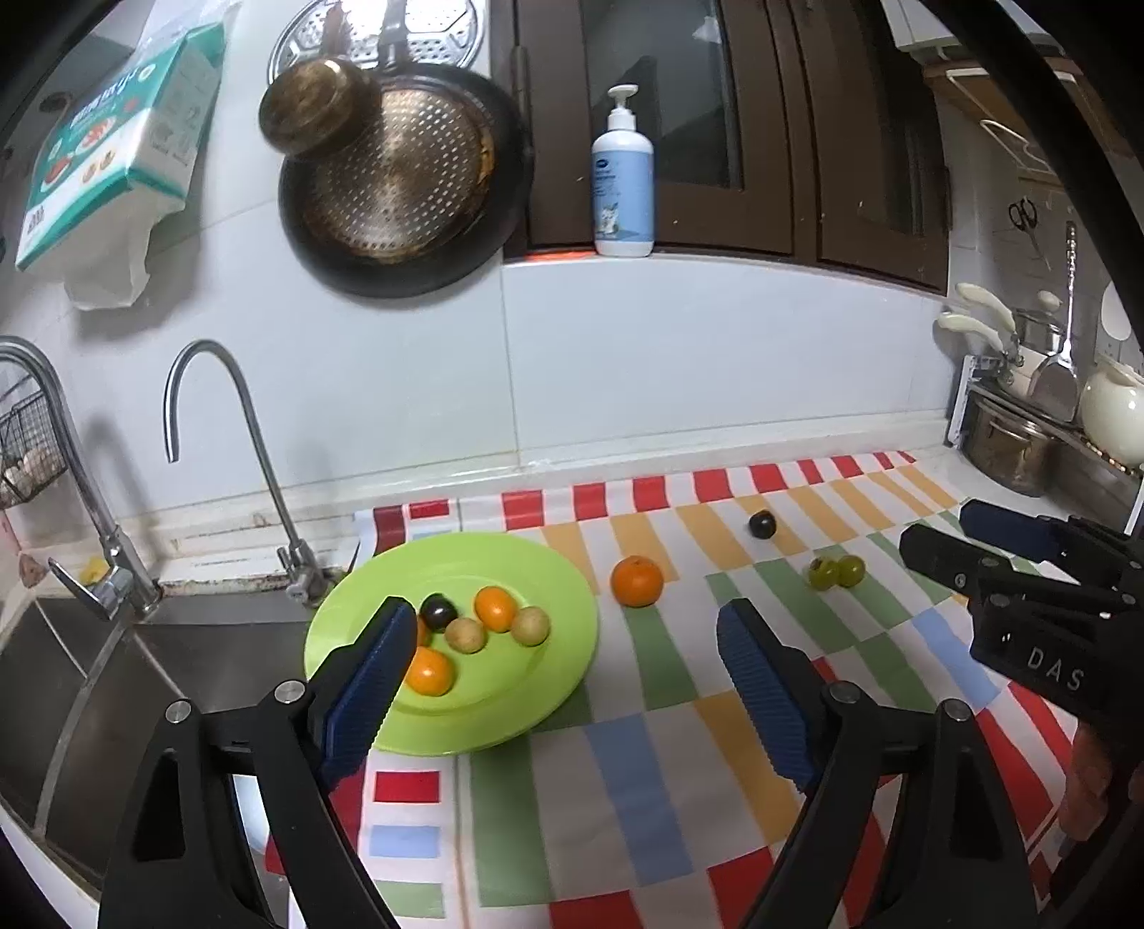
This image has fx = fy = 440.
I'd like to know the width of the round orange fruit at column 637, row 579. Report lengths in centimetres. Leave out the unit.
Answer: 4.0
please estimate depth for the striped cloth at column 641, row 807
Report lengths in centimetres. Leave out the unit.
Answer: 18.8
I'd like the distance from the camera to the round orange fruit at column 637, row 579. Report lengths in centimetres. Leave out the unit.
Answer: 31.9
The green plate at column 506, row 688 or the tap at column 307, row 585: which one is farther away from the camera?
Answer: tap
